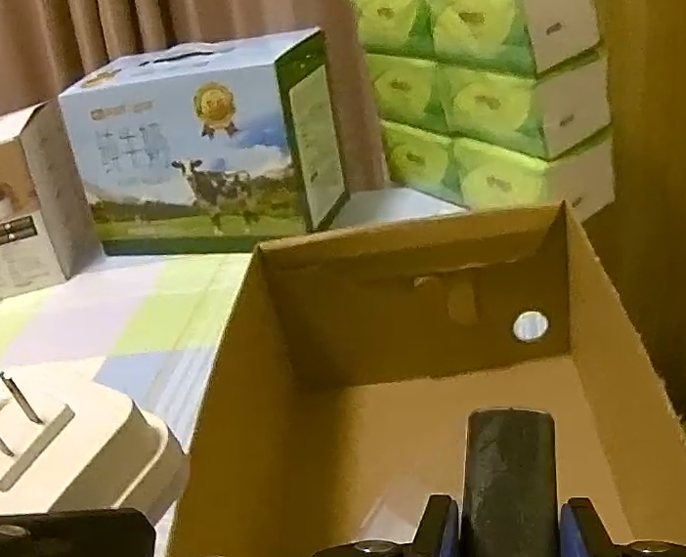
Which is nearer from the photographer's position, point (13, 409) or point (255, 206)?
point (13, 409)

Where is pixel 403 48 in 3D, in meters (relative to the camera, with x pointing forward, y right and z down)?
(0.722, 0.054, -0.234)

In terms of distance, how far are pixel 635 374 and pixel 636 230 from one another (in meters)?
0.544

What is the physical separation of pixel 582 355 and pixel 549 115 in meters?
0.242

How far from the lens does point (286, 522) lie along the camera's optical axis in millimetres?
433

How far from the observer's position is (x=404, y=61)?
2.386 ft

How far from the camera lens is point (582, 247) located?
0.423 m

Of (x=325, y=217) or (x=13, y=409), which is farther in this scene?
(x=325, y=217)

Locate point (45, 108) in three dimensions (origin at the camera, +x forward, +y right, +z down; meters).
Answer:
(0.798, -0.355, -0.199)

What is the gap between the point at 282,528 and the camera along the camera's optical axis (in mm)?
427

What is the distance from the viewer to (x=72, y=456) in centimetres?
17.9

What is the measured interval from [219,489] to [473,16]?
0.458 metres

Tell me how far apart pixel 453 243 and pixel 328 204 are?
32.3 cm

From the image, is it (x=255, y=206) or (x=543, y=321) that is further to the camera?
(x=255, y=206)

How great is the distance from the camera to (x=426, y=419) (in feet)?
1.628

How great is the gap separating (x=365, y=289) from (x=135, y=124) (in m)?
0.369

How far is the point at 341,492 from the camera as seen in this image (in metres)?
0.456

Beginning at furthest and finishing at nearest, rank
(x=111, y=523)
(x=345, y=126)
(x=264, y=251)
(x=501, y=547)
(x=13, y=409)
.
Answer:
(x=345, y=126)
(x=264, y=251)
(x=13, y=409)
(x=111, y=523)
(x=501, y=547)

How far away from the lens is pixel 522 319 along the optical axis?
510 mm

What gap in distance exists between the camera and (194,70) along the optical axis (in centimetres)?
68.6

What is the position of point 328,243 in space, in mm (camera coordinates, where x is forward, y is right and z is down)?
(483, -10, -23)

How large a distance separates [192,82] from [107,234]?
22.6 cm

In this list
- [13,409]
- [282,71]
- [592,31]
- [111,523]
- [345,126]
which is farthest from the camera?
[345,126]
